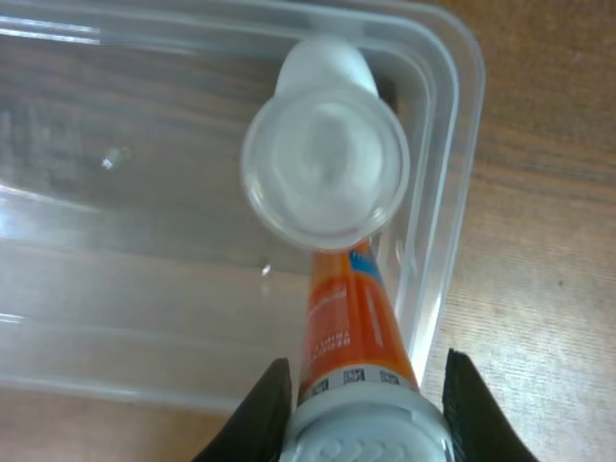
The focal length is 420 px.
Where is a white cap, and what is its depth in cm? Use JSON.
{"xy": [367, 422], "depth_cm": 7.2}
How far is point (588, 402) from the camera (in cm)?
25.1
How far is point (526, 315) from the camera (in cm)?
23.7
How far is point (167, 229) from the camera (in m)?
0.231
